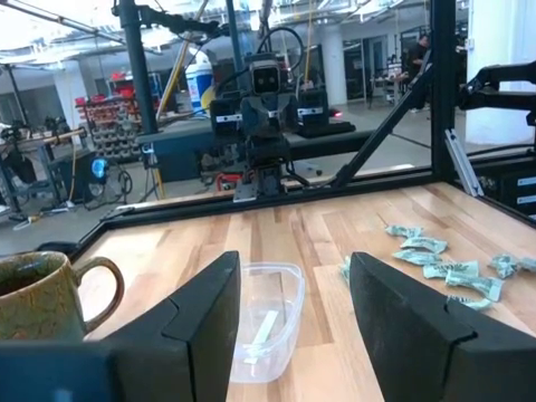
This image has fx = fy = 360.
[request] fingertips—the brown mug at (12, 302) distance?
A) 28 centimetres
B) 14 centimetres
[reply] A)
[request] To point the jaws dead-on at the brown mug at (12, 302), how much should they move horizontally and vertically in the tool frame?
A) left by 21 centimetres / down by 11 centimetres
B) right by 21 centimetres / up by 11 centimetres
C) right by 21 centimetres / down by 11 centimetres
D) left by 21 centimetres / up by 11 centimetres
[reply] A)
